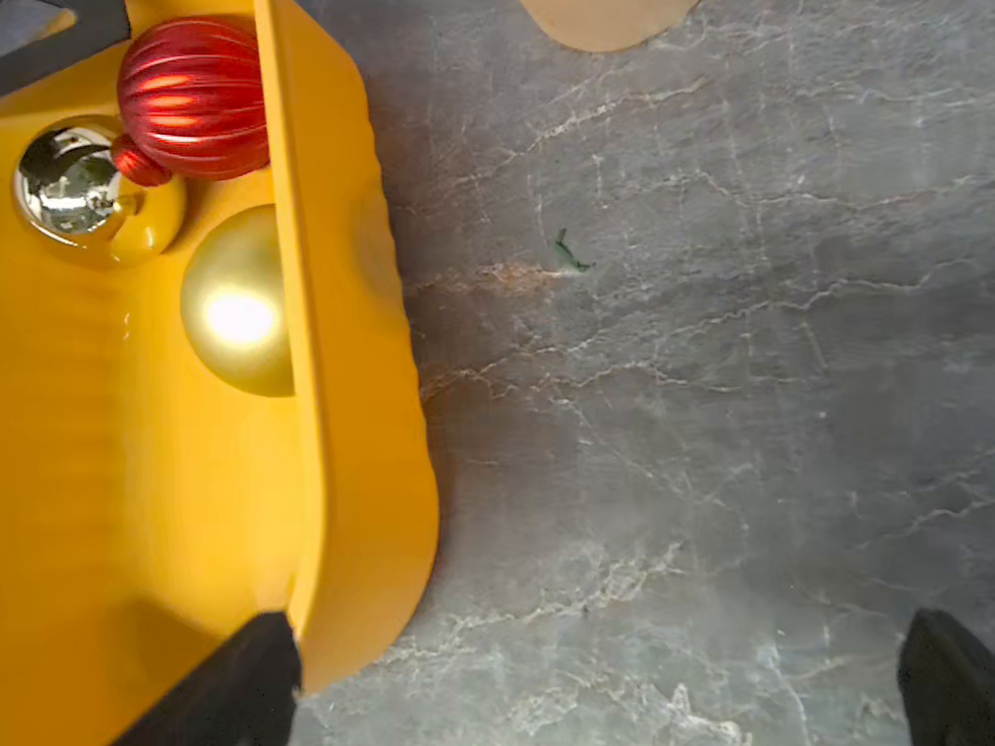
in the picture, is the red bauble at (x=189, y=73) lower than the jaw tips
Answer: No.
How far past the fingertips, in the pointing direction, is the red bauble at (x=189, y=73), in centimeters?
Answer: Around 17.2 cm to go.
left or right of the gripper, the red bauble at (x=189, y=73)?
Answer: That's left.
